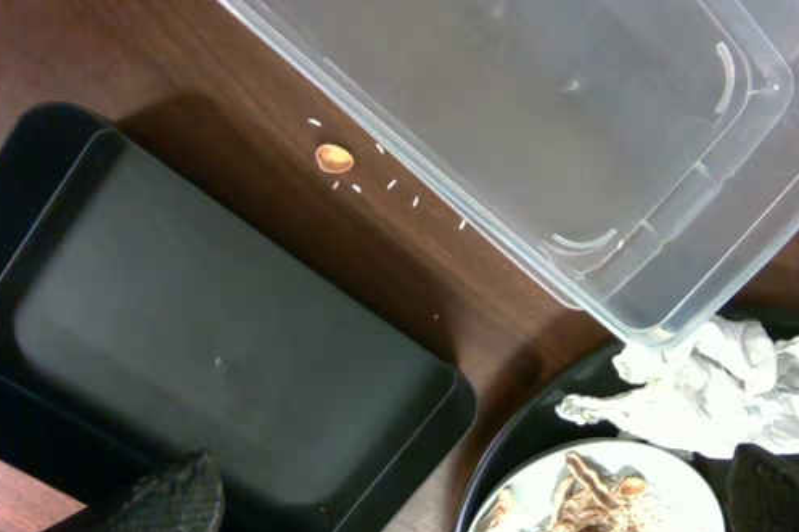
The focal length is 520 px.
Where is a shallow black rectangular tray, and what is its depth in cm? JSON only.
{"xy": [140, 304], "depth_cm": 30.5}
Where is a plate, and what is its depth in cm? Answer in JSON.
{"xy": [690, 521], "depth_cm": 36.3}
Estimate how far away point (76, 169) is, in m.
0.283
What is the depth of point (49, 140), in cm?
26.3
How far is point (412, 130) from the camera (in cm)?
29.6
